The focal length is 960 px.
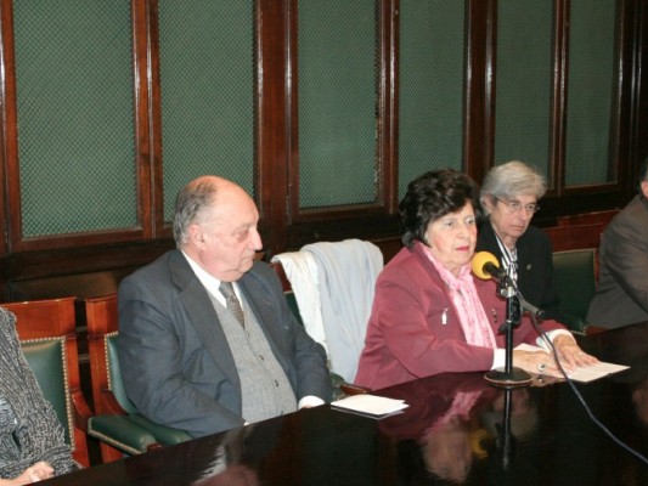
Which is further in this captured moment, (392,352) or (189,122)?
(189,122)

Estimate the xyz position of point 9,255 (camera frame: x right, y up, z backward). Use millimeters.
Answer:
(-1127, -46, -3433)

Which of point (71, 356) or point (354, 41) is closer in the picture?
point (71, 356)

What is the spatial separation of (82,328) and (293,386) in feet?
3.47

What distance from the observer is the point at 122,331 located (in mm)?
2859

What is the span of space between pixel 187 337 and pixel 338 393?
628mm

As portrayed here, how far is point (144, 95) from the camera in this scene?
149 inches

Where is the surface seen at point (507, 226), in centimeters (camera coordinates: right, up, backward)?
(76, 7, -398)

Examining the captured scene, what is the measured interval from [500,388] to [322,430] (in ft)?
2.11

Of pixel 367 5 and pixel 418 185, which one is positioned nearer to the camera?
pixel 418 185

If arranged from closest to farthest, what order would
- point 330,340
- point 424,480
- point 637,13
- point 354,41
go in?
point 424,480, point 330,340, point 354,41, point 637,13

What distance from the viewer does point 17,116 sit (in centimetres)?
344

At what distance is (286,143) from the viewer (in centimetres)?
433

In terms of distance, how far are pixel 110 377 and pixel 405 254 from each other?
3.36 ft

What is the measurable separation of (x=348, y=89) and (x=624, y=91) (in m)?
2.41

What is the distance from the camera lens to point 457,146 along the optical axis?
5.20 meters

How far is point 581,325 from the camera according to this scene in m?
4.14

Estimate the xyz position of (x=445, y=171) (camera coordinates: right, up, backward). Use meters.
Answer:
(0.40, 0.24, -3.21)

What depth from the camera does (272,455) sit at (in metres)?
2.09

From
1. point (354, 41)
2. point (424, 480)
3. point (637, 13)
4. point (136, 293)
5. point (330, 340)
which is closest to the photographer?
point (424, 480)

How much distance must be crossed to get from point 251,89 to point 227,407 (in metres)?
1.77

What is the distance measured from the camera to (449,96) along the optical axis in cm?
510

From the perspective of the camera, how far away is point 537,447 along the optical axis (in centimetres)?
216
